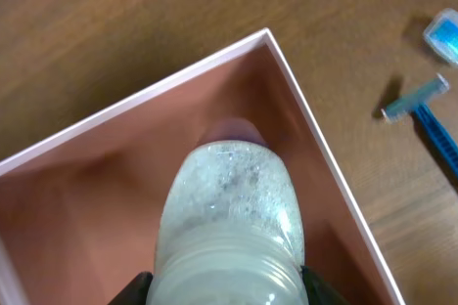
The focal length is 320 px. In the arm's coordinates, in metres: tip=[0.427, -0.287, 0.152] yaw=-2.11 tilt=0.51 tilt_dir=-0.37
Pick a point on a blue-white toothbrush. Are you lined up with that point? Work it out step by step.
Blue-white toothbrush: pixel (455, 37)
Spot straight below the gripper: (229, 288)
Error right in the image ≈ 0.150 m
Error up in the image ≈ 0.143 m
Image right, in the arm's axes = (cos(yaw), sin(yaw)) = (cos(-2.11), sin(-2.11)) = (-0.513, -0.858)
Image up, in the arm's axes = (-sin(yaw), cos(yaw)) = (0.858, -0.513)
Move = error right * image right + error up * image up = 0.150 * (-0.513, -0.858) + 0.143 * (0.858, -0.513) = (0.046, -0.202) m
Target = tip + move = (0.427, -0.287) + (0.046, -0.202) = (0.473, -0.489) m
Length of the move = sqrt(0.046^2 + (-0.202)^2) = 0.207 m
Lined up (within 0.02 m)? 0.207 >= 0.02, so no
